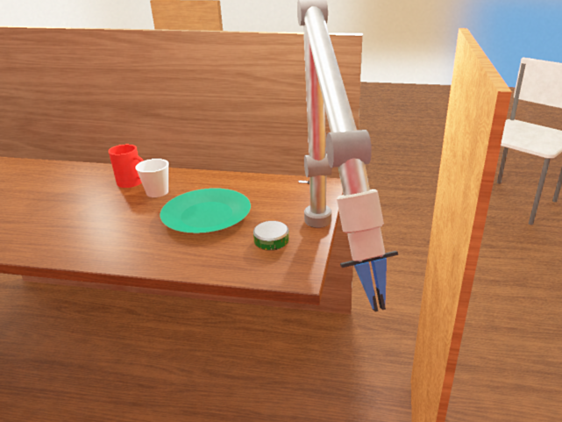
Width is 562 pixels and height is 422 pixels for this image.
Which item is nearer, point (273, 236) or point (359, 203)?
point (359, 203)

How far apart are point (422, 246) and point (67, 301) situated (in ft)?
5.990

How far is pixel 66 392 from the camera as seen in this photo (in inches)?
73.73

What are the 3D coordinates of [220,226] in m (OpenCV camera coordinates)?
(-0.151, 0.040, 1.201)

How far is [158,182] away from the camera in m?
1.352

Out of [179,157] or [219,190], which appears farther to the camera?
[179,157]

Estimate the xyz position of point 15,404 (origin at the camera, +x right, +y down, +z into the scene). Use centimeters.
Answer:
(-98.2, 71.9, 183.9)

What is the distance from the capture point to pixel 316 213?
119.1cm

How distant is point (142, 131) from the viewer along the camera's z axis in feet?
6.249

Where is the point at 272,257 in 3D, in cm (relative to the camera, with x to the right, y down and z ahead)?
(-2.0, 10.7, 109.9)

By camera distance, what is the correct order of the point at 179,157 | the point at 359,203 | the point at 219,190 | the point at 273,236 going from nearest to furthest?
the point at 359,203
the point at 273,236
the point at 219,190
the point at 179,157

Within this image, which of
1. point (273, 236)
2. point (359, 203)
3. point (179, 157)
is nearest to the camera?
point (359, 203)

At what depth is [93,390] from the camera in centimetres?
187.1

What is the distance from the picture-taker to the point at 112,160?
55.33 inches

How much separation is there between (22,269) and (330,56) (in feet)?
2.748

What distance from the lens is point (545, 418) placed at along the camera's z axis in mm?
1631

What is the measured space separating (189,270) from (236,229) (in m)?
0.187

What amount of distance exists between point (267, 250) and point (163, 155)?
0.981m

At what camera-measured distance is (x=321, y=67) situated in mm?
850

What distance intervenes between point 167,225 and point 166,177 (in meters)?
0.216

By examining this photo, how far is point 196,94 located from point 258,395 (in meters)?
1.149

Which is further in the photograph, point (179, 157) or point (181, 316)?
point (181, 316)

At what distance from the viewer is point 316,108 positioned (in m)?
1.076
